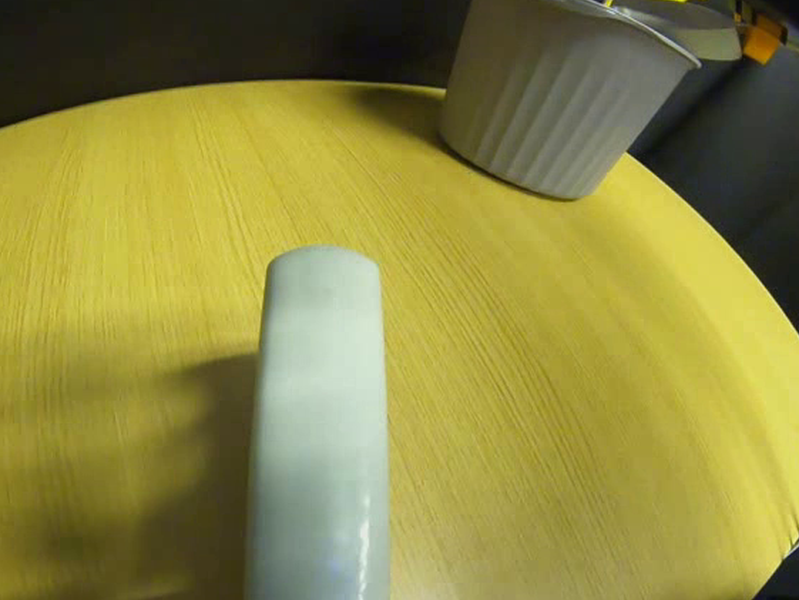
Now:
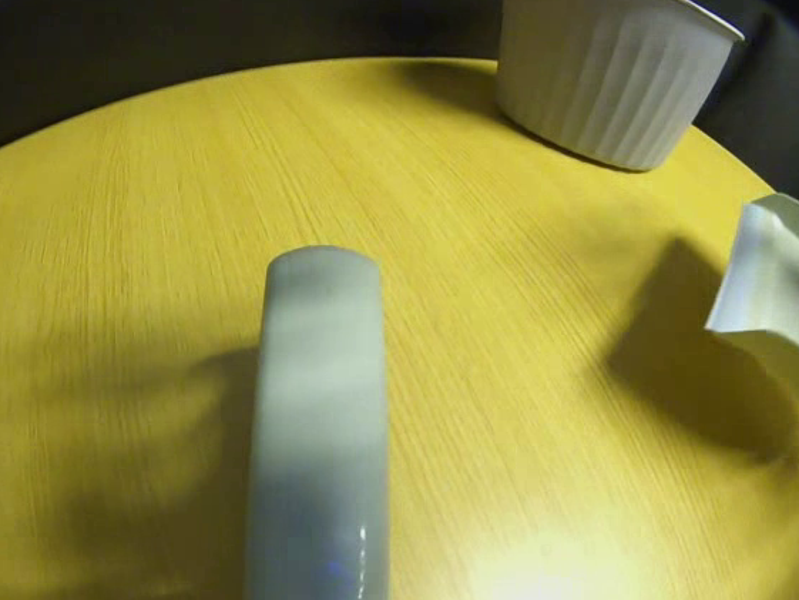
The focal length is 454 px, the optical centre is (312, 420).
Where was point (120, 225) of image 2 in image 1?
[67, 222]
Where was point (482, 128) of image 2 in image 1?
[418, 153]
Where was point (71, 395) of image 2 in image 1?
[4, 378]
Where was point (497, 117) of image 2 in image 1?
[435, 142]
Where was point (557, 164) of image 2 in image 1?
[484, 190]
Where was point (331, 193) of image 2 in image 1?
[266, 205]
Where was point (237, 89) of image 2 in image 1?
[194, 102]
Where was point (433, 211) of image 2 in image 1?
[359, 227]
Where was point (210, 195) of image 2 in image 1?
[153, 200]
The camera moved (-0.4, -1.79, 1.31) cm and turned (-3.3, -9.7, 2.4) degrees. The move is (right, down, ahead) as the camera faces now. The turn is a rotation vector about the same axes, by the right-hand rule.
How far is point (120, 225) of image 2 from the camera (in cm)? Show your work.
Same point in image 1: (67, 222)
Lens distortion: too large to triangulate
Depth ~ 26.7 cm
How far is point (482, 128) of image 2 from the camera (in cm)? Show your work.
Same point in image 1: (418, 153)
Lens distortion: too large to triangulate
Depth ~ 29.6 cm
